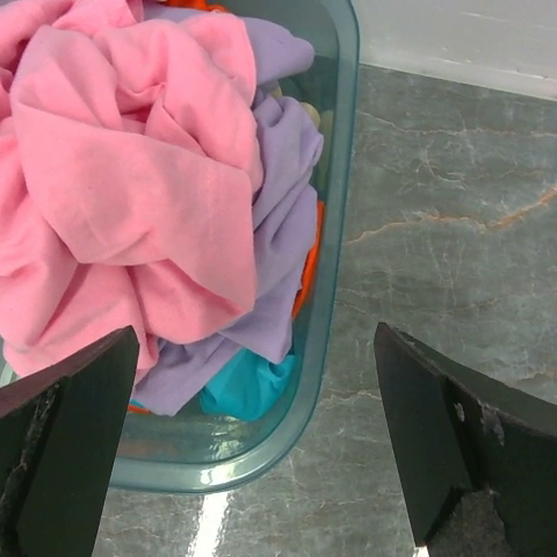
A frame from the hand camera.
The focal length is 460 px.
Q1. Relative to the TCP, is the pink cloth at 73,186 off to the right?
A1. no

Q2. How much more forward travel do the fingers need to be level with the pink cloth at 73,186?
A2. 2.5 in

